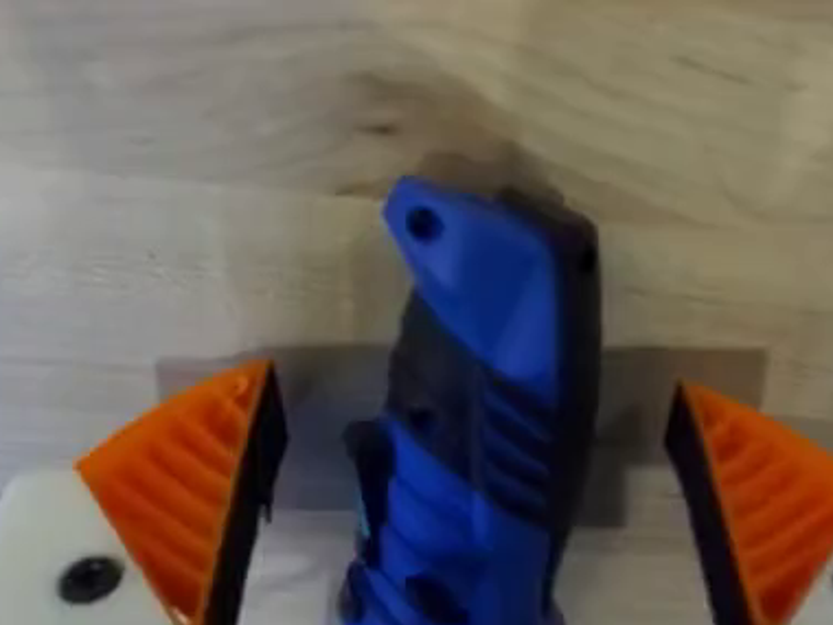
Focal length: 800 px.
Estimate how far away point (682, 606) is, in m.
0.235
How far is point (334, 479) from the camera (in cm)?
21.6
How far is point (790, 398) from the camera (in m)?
0.212
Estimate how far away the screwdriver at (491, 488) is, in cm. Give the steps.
Physical span ≈ 5.1 cm
Opposite edges: (356, 467), (577, 502)
Apparent span = √((577 - 356)² + (502 - 467)²) = 224 px
Distance = focal length × physical span / apparent span = 800 × 5.1 / 224 = 18.2 cm
